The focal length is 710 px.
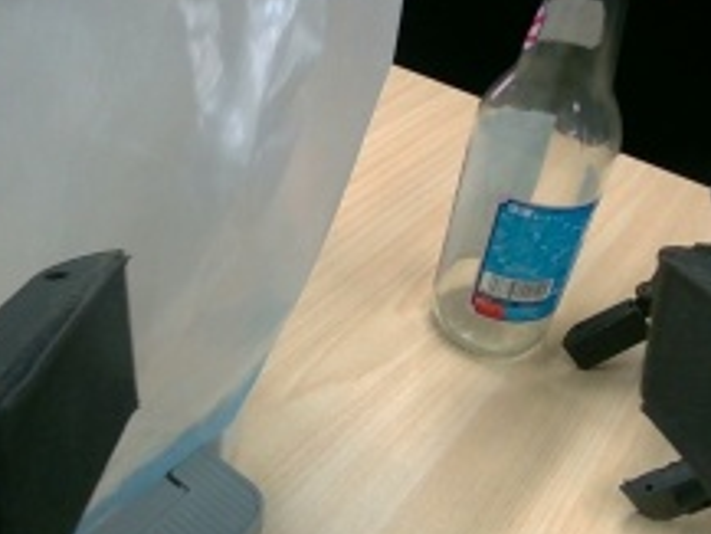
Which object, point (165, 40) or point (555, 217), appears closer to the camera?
point (165, 40)

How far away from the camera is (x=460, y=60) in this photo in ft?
3.420

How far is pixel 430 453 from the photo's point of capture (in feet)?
1.043

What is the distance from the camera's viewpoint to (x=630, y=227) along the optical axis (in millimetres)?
479

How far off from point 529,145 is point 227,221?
0.185 metres

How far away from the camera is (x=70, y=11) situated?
0.110 m

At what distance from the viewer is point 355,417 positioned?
1.072 feet

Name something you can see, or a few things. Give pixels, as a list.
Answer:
- clear plastic bottle (532, 155)

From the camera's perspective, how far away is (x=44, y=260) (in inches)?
5.16

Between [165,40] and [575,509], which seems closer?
[165,40]

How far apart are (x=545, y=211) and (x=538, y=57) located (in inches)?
2.53

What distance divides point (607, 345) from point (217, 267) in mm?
256

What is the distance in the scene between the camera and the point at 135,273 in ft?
0.470

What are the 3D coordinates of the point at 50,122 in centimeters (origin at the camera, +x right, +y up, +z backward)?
(-5.1, 2.4, -11.7)

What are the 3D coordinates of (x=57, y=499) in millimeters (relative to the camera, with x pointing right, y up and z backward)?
(-32, -25, -76)

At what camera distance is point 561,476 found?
31.7 cm

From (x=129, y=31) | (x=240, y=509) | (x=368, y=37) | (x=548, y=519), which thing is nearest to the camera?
(x=129, y=31)

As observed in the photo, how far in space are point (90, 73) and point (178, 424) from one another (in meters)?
0.128
